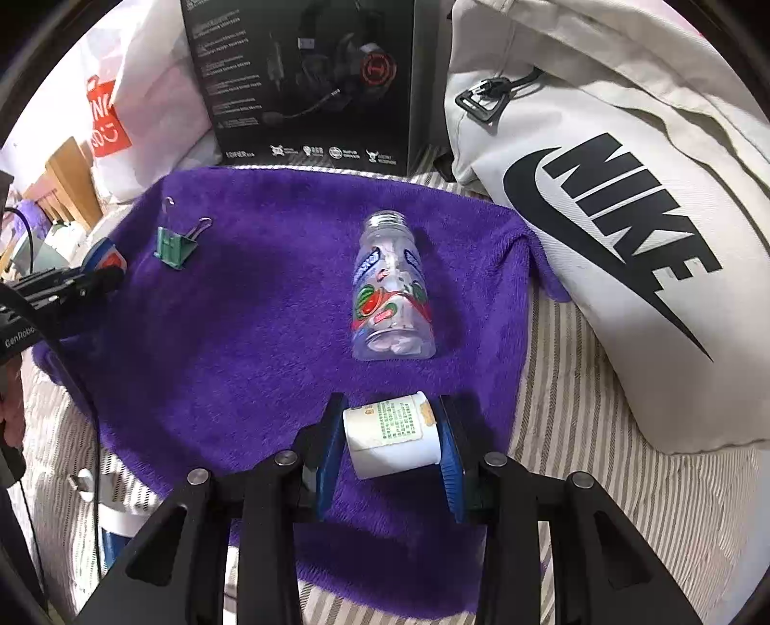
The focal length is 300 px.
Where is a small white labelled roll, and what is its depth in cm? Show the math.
Position in the image: (394, 435)
Edges: (347, 445), (436, 426)
Apparent size = √((436 - 347)² + (445 - 426)²) = 91 px
Real size ≈ 3.1 cm
Distance = focal length · real size / apparent size = 300 · 3.1 / 91 = 10.2 cm
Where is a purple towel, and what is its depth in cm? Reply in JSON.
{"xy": [207, 363], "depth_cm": 14.8}
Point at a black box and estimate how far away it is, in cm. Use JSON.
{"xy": [327, 81], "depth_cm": 16.5}
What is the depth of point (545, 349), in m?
0.16
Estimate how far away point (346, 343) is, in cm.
15.4
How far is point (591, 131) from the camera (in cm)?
9.5
